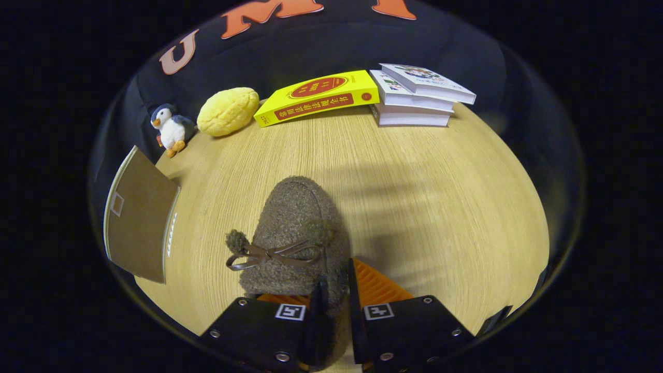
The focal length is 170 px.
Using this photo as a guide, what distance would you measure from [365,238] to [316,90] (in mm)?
329

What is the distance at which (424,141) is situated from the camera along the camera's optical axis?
0.816ft

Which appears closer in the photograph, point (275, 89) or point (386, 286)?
point (386, 286)

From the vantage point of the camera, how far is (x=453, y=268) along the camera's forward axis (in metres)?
0.137

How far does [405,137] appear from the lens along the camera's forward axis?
0.844 feet

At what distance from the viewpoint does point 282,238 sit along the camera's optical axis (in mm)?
122

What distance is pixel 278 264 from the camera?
0.104m

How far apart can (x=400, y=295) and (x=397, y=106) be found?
30.5 cm

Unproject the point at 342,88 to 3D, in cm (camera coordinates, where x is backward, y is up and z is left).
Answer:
(-26.4, 22.5, -1.0)

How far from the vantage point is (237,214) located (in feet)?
0.693

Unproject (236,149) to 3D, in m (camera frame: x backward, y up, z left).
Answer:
(-0.300, 0.104, 0.209)

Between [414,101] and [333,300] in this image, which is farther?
[414,101]

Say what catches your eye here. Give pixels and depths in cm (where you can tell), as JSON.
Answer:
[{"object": "desk", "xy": [440, 197], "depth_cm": 19.1}, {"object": "fuzzy brown shoe", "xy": [295, 232], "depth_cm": 12.5}, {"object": "box", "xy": [137, 223]}]

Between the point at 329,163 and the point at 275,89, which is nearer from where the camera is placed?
the point at 329,163

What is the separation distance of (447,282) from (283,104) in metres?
0.414

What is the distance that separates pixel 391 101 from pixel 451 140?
0.138 m

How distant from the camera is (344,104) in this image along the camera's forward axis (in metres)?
0.278

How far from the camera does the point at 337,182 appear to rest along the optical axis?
0.221m
